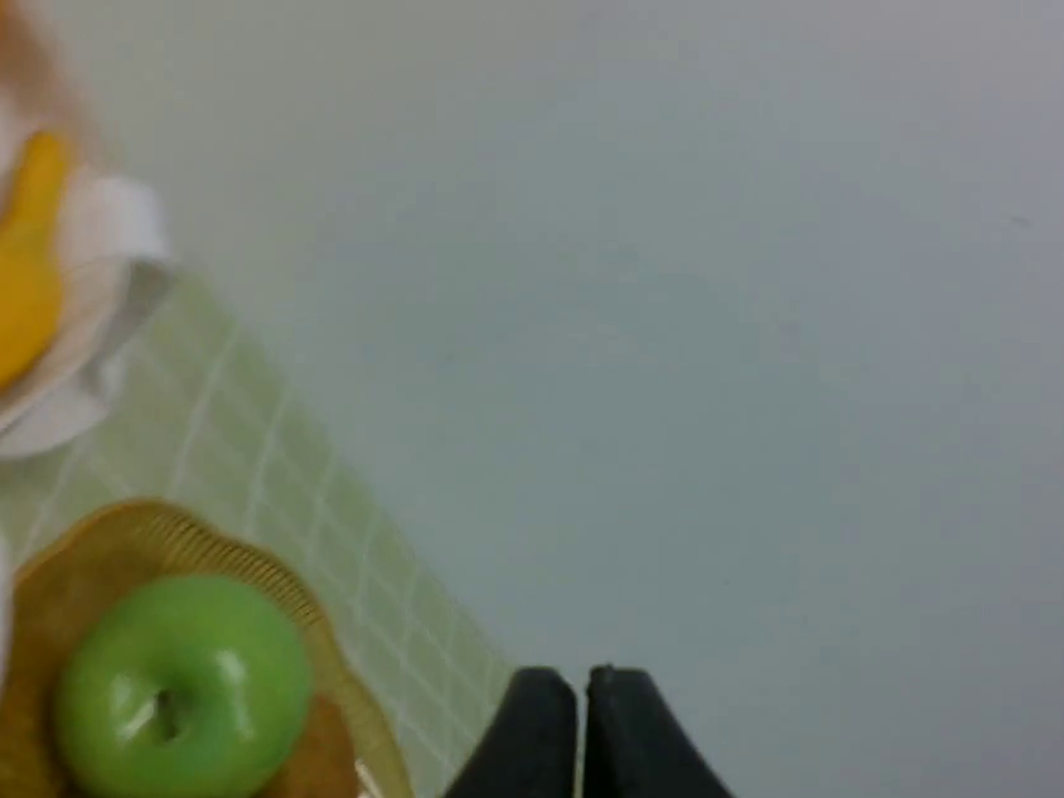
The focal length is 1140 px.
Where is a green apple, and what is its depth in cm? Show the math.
Pixel: (184, 682)
Opposite edges: (97, 626), (270, 777)
Apparent span = sqrt((270 - 97)^2 + (777 - 626)^2) = 230 px
Actual span ≈ 7.4 cm
Depth = focal length * actual span / apparent span = 1140 * 7.4 / 230 = 36.7 cm
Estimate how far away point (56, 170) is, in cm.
30.2
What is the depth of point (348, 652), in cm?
60.8
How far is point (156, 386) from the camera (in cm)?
52.3
